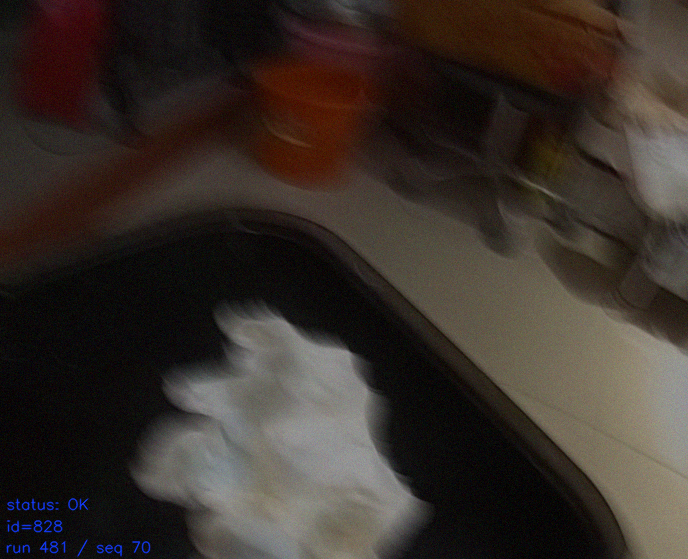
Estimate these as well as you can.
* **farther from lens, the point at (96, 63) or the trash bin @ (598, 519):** the point at (96, 63)
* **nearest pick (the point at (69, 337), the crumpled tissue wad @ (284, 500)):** the crumpled tissue wad @ (284, 500)
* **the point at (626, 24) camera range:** 1.23 m
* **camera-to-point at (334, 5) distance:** 1.79 m
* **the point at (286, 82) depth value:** 1.54 m
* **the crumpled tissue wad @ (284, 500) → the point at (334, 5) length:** 1.93 m
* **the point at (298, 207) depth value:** 1.44 m
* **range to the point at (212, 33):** 1.64 m
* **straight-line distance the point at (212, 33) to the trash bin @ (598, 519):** 1.72 m
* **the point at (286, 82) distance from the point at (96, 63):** 0.49 m
